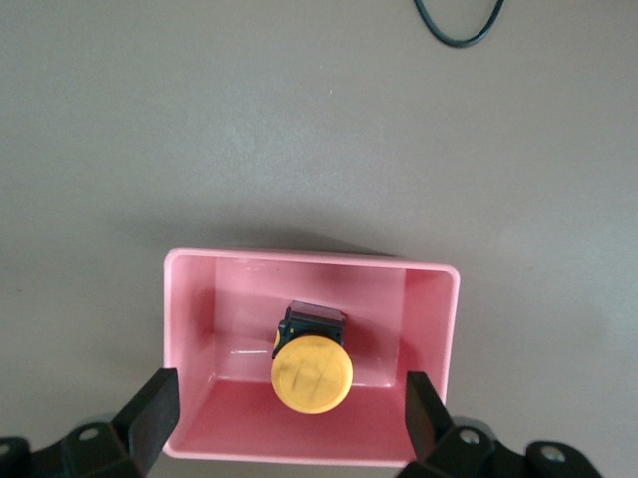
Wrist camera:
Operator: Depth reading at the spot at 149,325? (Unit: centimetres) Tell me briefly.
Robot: The spot at 149,325 has a depth from the camera of 25.6 cm.
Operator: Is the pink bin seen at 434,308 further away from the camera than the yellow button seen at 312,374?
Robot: Yep.
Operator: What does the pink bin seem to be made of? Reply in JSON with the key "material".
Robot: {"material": "plastic"}
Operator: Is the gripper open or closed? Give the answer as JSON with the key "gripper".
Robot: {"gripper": "open"}
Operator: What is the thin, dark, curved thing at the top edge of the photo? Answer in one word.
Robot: Cable
